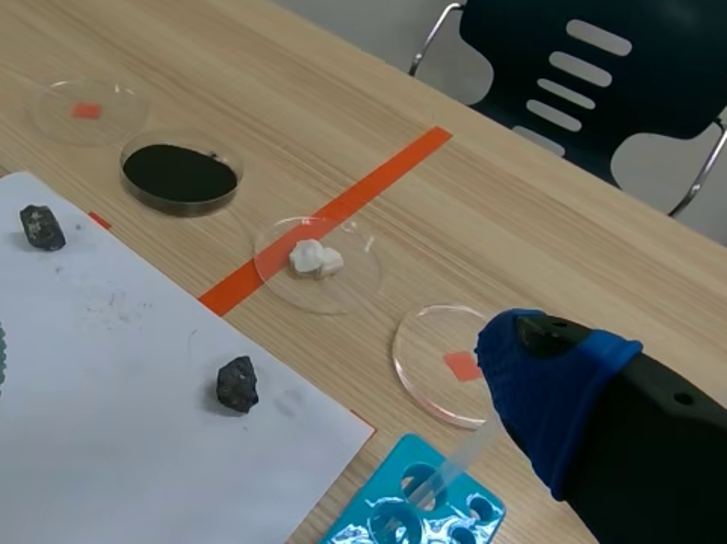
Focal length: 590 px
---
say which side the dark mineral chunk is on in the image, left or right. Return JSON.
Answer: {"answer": "left"}
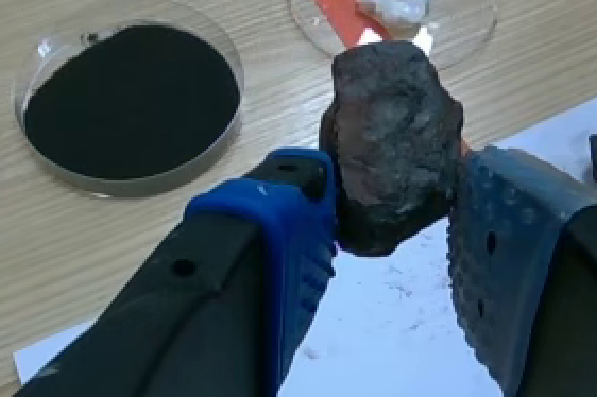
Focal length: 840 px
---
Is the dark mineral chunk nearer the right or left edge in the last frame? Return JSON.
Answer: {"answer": "right"}
